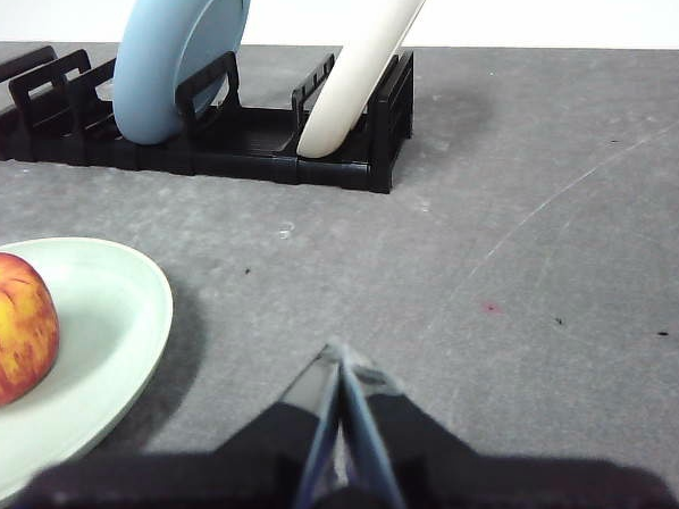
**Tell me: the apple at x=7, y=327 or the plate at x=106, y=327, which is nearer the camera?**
The apple is the nearer one.

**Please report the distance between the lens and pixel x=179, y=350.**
I'd say 29.2cm.

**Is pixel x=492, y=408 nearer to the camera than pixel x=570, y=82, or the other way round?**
Pixel x=492, y=408 sits closer.

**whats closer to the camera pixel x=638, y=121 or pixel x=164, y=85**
pixel x=164, y=85

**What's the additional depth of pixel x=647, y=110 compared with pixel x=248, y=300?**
My estimate is 17.5cm.

